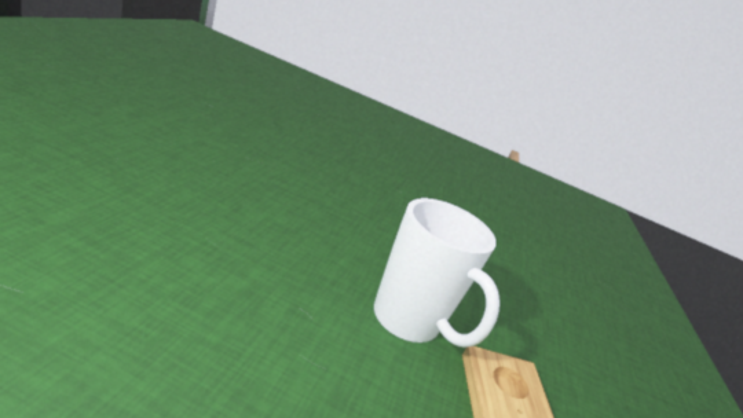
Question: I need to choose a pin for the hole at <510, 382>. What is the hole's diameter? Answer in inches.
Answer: 1.3 inches.

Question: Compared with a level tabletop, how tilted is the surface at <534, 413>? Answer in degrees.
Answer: 0°.

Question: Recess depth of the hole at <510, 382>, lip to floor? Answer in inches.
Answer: 0.5 inches.

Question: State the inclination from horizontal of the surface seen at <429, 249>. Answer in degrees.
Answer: 88°.

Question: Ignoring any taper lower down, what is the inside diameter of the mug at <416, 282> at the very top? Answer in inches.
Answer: 2.9 inches.

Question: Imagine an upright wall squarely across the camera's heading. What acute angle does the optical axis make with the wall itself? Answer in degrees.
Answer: 63°.

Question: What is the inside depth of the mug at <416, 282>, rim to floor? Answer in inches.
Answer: 4.0 inches.

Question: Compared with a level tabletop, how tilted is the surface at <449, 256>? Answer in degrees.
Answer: 88°.

